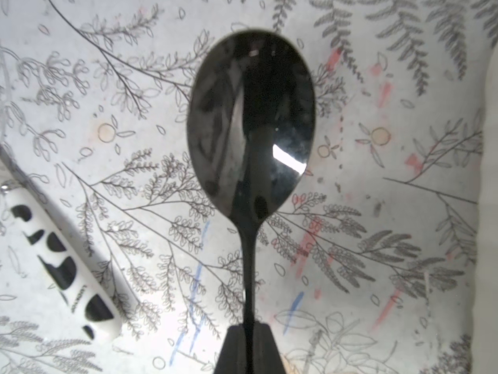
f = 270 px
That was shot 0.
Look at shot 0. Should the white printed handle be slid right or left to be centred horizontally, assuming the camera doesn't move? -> right
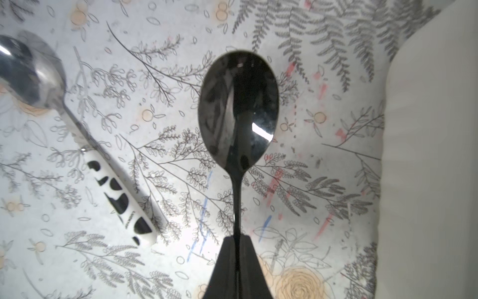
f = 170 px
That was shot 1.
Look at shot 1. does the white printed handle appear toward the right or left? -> left
